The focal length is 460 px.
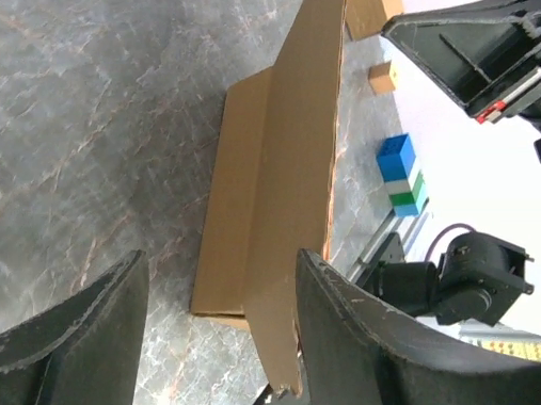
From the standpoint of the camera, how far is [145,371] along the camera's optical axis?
265 millimetres

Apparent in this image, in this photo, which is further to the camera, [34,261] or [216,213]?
[216,213]

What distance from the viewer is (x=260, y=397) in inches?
13.99

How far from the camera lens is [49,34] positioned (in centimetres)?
23.8

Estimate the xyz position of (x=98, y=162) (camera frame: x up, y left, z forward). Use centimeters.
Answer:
(2.3, 9.8, 25.5)

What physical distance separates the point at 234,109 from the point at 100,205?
139mm

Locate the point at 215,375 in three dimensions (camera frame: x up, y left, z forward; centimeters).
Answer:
(-11.9, 3.9, 31.4)

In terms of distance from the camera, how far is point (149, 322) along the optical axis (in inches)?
10.68

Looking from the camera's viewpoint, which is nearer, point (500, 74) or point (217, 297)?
point (217, 297)

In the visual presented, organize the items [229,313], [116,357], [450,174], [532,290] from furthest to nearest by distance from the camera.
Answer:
1. [450,174]
2. [532,290]
3. [229,313]
4. [116,357]

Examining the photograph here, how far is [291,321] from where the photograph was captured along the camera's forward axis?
206 mm

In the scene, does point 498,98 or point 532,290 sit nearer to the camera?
point 498,98

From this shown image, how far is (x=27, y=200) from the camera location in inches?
8.51

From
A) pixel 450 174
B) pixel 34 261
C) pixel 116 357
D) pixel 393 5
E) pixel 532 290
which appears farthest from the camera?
pixel 450 174

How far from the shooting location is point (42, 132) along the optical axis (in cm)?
22.7

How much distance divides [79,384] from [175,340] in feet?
0.727

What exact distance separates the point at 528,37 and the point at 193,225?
251 millimetres

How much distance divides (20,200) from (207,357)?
16.3 cm

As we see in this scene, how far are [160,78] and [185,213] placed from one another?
9.3cm

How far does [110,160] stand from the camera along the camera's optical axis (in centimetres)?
26.3

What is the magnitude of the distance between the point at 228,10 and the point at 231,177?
0.157 meters

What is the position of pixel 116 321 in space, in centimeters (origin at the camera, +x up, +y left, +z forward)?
(-2.7, 3.4, 10.0)

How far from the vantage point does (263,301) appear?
0.786 feet
